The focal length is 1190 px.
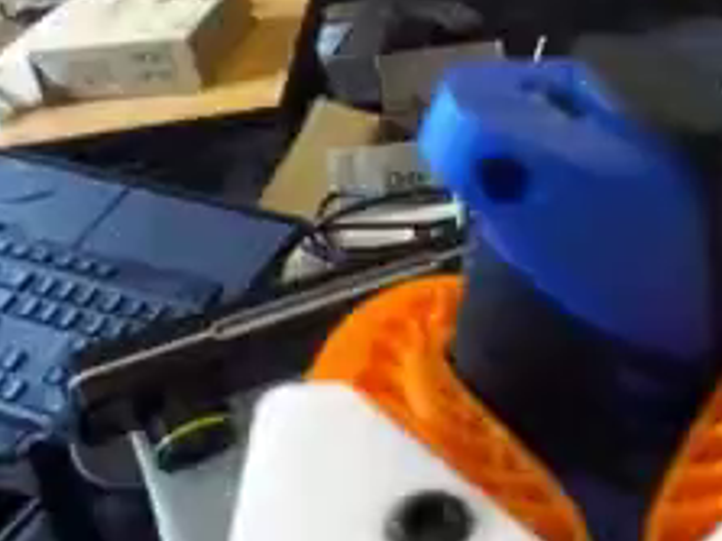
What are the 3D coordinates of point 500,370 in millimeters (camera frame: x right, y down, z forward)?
(17, 12, 146)

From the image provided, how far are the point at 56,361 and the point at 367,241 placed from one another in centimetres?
21.7

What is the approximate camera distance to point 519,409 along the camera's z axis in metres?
0.146

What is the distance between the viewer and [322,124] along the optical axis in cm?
128.0

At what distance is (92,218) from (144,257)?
0.070 meters

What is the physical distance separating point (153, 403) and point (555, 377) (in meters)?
0.169

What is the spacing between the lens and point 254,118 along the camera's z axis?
1.353m

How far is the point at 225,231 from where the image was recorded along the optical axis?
847mm

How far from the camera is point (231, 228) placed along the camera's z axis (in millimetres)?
848

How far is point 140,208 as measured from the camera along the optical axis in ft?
2.921

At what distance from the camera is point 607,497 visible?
0.146 metres

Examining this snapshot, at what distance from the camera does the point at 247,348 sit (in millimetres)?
307

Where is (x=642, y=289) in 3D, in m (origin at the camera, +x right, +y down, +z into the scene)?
(0.033, 0.003, 0.139)

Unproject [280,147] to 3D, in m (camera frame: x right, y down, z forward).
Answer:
(-0.087, -0.138, 1.363)

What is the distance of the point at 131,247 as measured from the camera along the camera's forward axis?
0.865 meters
